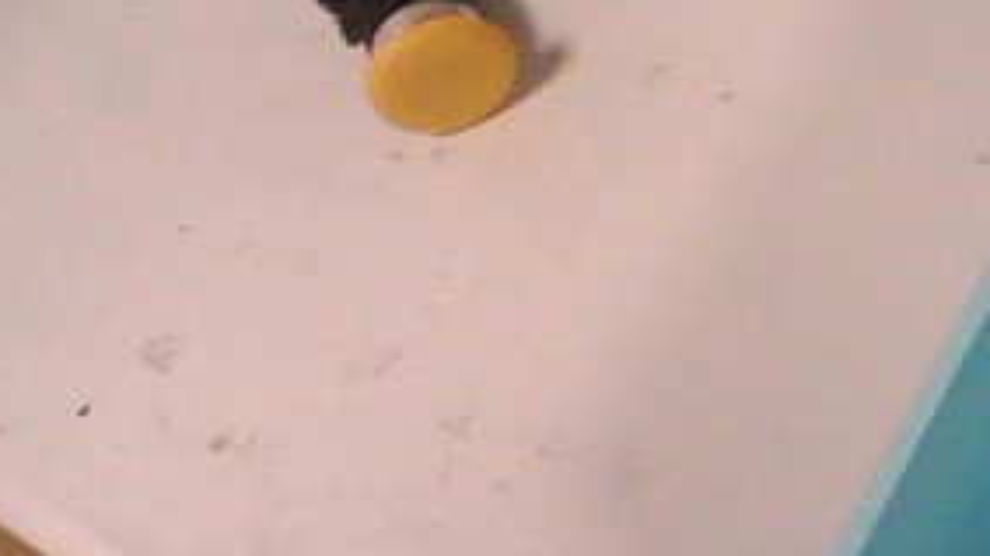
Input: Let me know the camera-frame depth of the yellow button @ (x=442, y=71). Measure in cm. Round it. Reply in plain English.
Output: In this image, the depth of the yellow button @ (x=442, y=71) is roughly 42 centimetres.
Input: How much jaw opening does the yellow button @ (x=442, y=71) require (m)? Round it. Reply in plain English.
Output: The real width of the yellow button @ (x=442, y=71) is roughly 0.04 metres.
